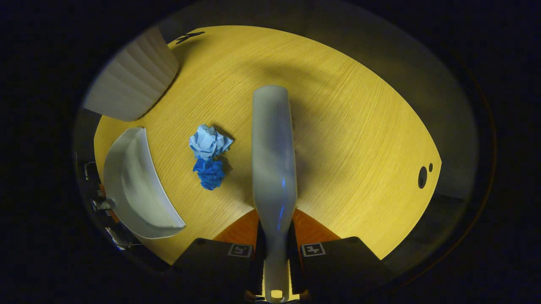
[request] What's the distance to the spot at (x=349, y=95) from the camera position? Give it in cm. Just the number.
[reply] 13.8
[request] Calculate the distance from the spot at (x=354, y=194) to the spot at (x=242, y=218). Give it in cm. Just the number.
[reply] 13.3
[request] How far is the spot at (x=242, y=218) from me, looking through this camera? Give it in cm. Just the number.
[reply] 10.8
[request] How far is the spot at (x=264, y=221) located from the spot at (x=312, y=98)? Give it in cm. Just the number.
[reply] 15.0
